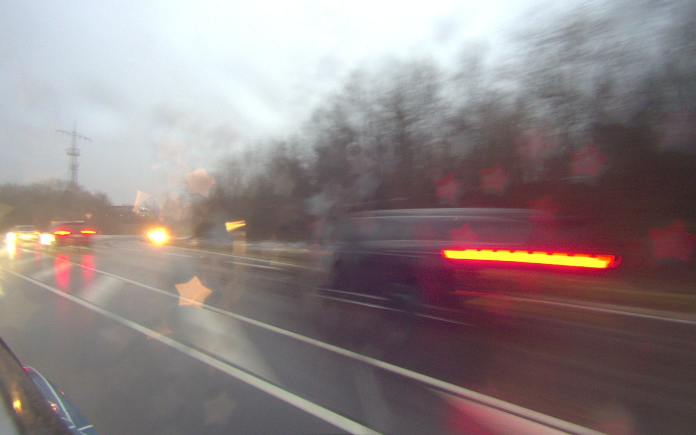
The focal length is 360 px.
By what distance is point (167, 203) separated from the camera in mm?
44884

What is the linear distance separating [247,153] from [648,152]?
78.6ft

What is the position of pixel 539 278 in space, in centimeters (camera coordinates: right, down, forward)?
(208, 64, 381)

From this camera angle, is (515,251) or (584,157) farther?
(584,157)

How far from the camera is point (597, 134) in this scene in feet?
40.3

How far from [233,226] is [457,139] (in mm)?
21042

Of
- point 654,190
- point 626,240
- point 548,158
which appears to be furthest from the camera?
point 548,158

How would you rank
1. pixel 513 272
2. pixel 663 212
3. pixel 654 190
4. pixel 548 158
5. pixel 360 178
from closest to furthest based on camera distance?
pixel 513 272 < pixel 663 212 < pixel 654 190 < pixel 548 158 < pixel 360 178

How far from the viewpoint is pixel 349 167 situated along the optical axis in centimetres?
2040

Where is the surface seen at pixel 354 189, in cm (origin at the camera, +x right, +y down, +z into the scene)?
(66, -143, 1969)

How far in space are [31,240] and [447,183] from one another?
1374 inches

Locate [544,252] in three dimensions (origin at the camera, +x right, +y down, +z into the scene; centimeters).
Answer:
(219, 38, 392)

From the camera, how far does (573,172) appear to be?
11.7 metres

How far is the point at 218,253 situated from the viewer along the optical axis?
1756 cm

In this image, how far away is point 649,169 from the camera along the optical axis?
1192 cm

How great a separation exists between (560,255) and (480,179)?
34.2 feet

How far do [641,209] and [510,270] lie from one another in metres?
10.7

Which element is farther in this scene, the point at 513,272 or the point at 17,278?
the point at 17,278

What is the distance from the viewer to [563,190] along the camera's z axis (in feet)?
38.5

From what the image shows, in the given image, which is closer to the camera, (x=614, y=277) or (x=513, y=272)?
(x=614, y=277)

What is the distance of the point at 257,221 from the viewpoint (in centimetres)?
2736

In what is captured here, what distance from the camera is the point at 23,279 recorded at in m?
10.0

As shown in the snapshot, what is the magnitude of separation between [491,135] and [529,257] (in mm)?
10924
